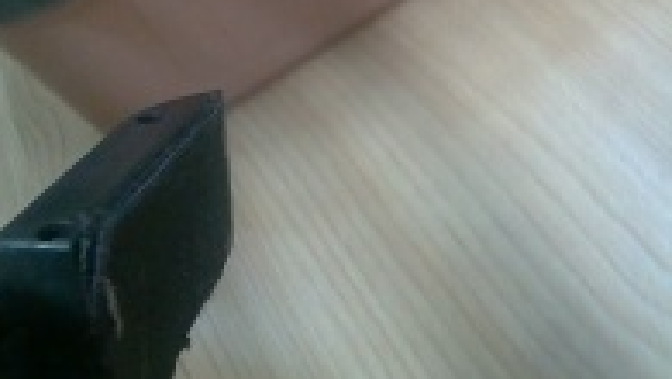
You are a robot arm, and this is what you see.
farther from lens, the spot at 453,167 or the spot at 273,108: The spot at 273,108.
estimated depth of the spot at 370,8: 27 centimetres.
measured depth of the spot at 570,1: 25 centimetres.
range to the spot at 404,294: 21 centimetres.
distance from camera to the spot at 546,105: 23 centimetres.
